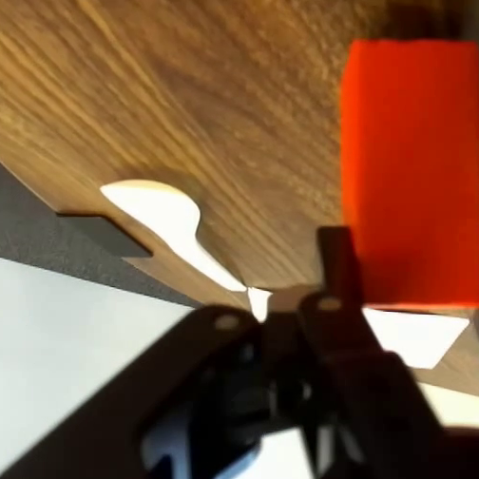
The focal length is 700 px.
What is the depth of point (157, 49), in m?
0.20
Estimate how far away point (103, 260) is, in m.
1.47
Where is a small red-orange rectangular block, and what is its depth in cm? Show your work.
Position in the image: (410, 87)
Opposite edges: (407, 41), (417, 308)
Span in pixels = sqrt((417 - 407)**2 + (308 - 41)**2) = 267 px
Actual span ~ 6.1 cm
Depth = focal length * actual span / span in pixels = 700 * 6.1 / 267 = 16.0 cm
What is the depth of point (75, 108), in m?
0.24
